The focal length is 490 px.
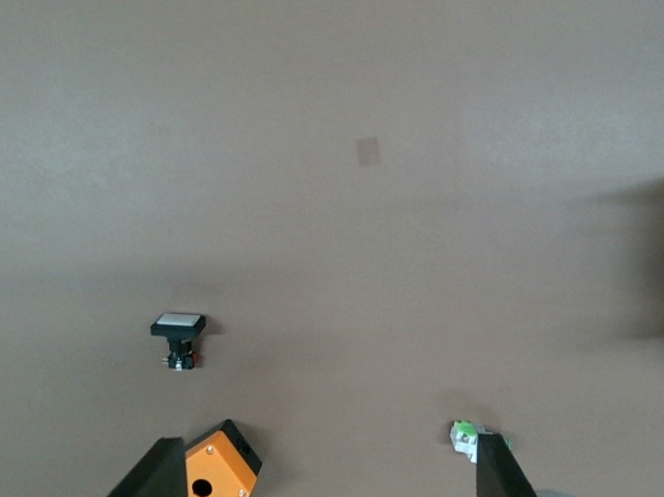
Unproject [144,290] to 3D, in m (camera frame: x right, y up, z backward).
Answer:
(-0.211, -0.048, -0.569)

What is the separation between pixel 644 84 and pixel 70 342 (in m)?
0.695

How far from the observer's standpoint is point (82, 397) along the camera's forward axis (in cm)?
59.0

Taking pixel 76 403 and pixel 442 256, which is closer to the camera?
pixel 442 256

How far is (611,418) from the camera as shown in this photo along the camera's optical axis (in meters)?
0.541

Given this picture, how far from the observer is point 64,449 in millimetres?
600

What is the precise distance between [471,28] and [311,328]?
1.197ft

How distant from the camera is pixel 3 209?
22.50 inches

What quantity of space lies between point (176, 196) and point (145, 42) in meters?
0.164

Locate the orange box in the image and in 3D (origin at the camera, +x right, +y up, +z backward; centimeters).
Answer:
[214, 474], at (-12.2, -23.7, -51.6)

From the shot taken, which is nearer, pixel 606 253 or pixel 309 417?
pixel 606 253

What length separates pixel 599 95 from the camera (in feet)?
1.655

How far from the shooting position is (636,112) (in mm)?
503

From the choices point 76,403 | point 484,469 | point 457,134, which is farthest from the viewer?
point 76,403

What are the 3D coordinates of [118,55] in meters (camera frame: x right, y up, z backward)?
(-0.225, 0.205, -0.542)

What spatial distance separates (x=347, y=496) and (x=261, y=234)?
32.7 cm

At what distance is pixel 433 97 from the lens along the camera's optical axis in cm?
51.9

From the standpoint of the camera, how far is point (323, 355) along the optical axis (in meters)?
0.561
